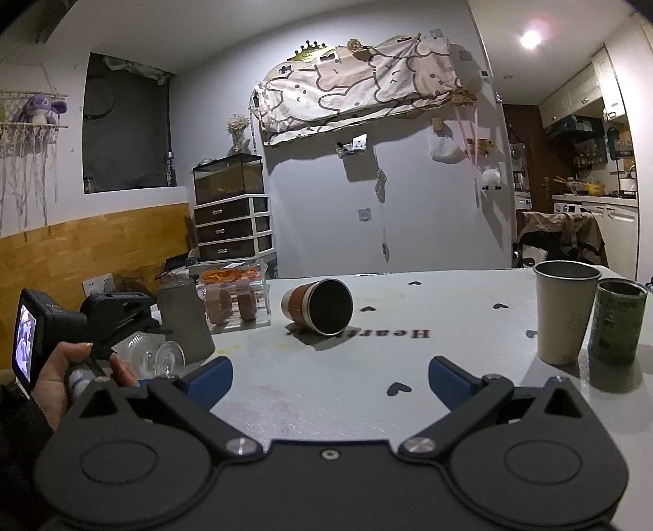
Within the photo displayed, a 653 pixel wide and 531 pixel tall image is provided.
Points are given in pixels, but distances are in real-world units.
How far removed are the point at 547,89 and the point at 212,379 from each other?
3.295 m

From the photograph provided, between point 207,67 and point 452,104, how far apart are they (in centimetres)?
136.8

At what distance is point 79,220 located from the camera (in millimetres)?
934

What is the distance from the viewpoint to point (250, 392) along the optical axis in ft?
1.019

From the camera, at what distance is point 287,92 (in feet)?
4.043

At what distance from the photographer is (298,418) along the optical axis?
26.1 centimetres

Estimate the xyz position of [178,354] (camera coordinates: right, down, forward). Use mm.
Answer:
(-192, 90, 336)

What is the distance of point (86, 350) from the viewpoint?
0.690 feet

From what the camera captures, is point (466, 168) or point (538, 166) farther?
point (538, 166)

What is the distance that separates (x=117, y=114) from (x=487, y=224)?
1.916 m

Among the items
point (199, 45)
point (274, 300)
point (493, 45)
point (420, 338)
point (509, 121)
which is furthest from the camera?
point (509, 121)

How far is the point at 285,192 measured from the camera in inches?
55.49

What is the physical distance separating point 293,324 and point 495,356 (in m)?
0.321

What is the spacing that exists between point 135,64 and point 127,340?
1780mm

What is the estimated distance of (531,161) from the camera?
2618 mm

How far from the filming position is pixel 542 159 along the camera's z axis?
255.6 centimetres

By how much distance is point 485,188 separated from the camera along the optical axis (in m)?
1.106

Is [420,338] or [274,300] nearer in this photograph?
[420,338]

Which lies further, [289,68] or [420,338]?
[289,68]

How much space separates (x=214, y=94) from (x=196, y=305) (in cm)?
152.2

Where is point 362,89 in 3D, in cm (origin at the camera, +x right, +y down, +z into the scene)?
(12.7, -84.1, 112.5)

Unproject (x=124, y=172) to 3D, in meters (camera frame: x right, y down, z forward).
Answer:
(-1.076, -0.569, 1.216)

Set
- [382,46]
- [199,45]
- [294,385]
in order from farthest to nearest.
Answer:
[199,45] > [382,46] > [294,385]
